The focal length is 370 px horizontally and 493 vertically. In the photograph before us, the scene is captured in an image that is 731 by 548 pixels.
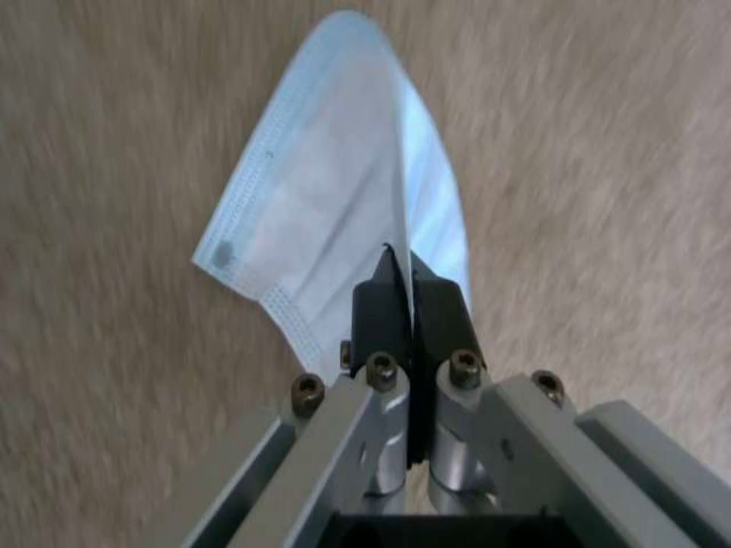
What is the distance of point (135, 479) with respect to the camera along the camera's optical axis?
5.81 inches

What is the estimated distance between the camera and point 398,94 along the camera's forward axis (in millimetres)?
148

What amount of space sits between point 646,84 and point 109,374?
0.32 meters

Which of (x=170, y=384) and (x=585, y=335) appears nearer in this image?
(x=170, y=384)

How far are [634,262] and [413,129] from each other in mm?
197

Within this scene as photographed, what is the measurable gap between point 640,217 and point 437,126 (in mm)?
167

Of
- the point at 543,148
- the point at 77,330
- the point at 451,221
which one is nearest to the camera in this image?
the point at 77,330

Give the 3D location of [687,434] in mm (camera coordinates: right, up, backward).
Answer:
(263, -98, -299)

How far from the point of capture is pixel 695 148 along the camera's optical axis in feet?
0.87

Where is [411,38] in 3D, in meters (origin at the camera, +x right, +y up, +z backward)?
(0.022, 0.084, -0.174)

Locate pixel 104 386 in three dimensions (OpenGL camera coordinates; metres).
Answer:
(-0.099, -0.032, -0.140)

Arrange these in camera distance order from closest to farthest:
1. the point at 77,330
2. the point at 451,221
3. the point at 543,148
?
the point at 77,330 < the point at 451,221 < the point at 543,148

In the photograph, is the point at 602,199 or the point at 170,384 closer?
the point at 170,384

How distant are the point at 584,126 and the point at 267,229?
0.19 metres

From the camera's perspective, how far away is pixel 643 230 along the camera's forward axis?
253mm

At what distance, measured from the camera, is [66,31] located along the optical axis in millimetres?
127

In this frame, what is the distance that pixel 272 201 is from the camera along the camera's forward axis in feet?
0.50

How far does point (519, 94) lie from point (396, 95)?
0.301ft

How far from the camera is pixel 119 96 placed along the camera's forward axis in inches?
5.30

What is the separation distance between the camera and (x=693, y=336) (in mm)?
288

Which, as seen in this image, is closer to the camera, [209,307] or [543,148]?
[209,307]

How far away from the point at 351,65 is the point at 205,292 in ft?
0.30

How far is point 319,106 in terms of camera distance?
15.3 cm
